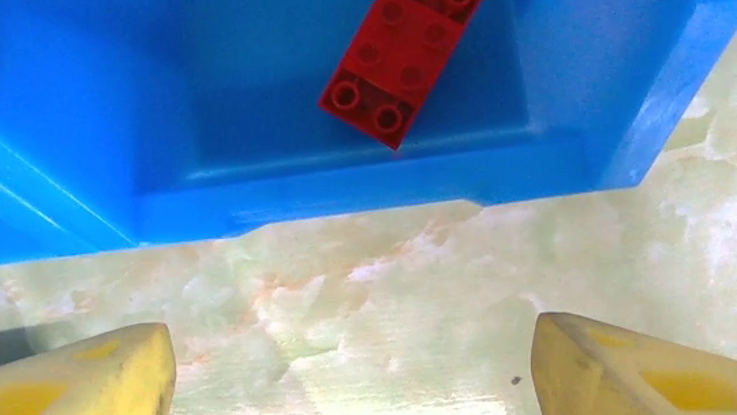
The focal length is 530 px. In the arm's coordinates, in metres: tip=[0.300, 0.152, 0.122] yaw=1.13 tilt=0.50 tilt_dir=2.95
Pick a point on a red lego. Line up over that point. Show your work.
Red lego: pixel (418, 18)
Where the gripper would land: (388, 246)
Error right in the image ~ 0.013 m
Error up in the image ~ 0.082 m
Image right, in the arm's axes = (cos(yaw), sin(yaw)) = (cos(1.13), sin(1.13)) = (0.427, 0.904)
Image up, in the arm's axes = (-sin(yaw), cos(yaw)) = (-0.904, 0.427)
Move = error right * image right + error up * image up = 0.013 * (0.427, 0.904) + 0.082 * (-0.904, 0.427) = (-0.069, 0.047) m
Target = tip + move = (0.300, 0.152) + (-0.069, 0.047) = (0.231, 0.199) m
Distance to move = sqrt((-0.069)**2 + 0.047**2) = 0.083 m
Lined up before the move (within 0.02 m)? 0.083 >= 0.02, so no
